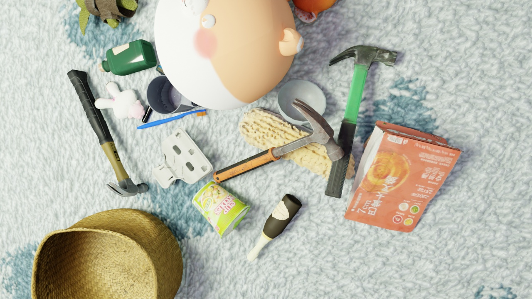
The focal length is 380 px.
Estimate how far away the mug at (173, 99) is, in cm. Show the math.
Edge pixels: (154, 78), (190, 110)
Physical size: about 10.6 cm
Size in pixels = sqrt((190 - 154)^2 + (110 - 78)^2) = 48 px
Distance from the camera = focal length * physical size / size in pixels = 380 * 10.6 / 48 = 83.9 cm
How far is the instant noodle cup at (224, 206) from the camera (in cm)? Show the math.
Edge pixels: (201, 188), (238, 224)
Physical size: about 11.9 cm
Size in pixels = sqrt((238 - 201)^2 + (224 - 188)^2) = 52 px
Distance from the camera = focal length * physical size / size in pixels = 380 * 11.9 / 52 = 87.0 cm
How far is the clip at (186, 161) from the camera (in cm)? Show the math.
Edge pixels: (163, 140), (196, 182)
Physical size: about 12.5 cm
Size in pixels = sqrt((196 - 163)^2 + (182 - 140)^2) = 53 px
Distance from the camera = focal length * physical size / size in pixels = 380 * 12.5 / 53 = 89.6 cm
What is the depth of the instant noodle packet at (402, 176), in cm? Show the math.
Edge pixels: (416, 129), (386, 229)
Physical size: about 21.5 cm
Size in pixels = sqrt((416 - 386)^2 + (229 - 129)^2) = 104 px
Distance from the camera = focal length * physical size / size in pixels = 380 * 21.5 / 104 = 78.6 cm
